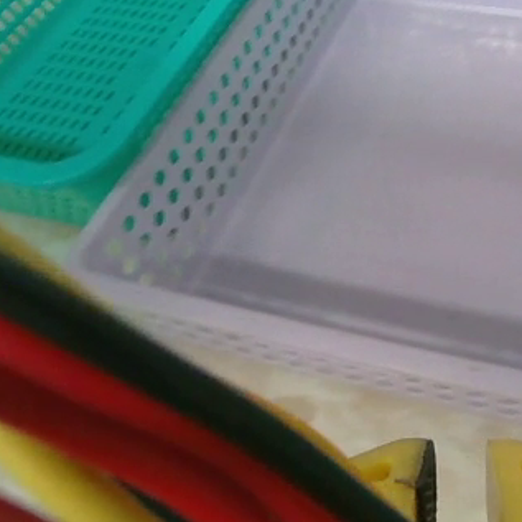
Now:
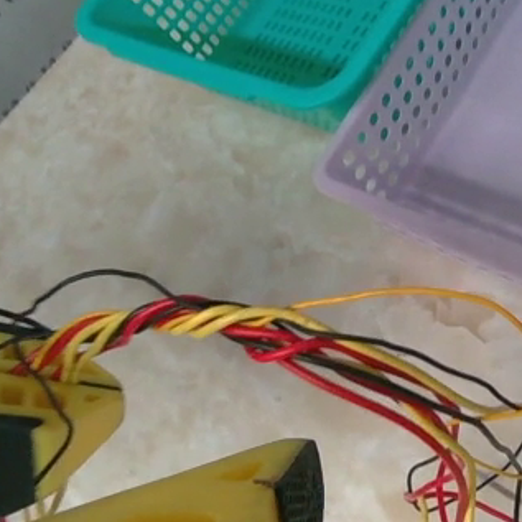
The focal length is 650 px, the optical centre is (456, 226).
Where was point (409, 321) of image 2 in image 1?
hidden
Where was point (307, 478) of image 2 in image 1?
on the gripper
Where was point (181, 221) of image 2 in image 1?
out of view
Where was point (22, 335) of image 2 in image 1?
out of view
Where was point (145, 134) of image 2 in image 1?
out of view
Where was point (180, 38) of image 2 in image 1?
out of view
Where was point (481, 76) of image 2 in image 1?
[273, 155]
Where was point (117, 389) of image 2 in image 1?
out of view
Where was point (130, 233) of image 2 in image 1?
out of view
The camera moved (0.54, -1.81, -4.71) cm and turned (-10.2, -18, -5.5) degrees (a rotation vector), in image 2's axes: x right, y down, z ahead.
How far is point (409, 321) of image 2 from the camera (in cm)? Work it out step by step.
Same point in image 1: hidden, so can't triangulate
Estimated depth ~ 39.8 cm
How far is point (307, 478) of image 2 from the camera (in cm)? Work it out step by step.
Same point in image 1: it moves with the camera, so can't triangulate
Estimated depth ~ 8.8 cm
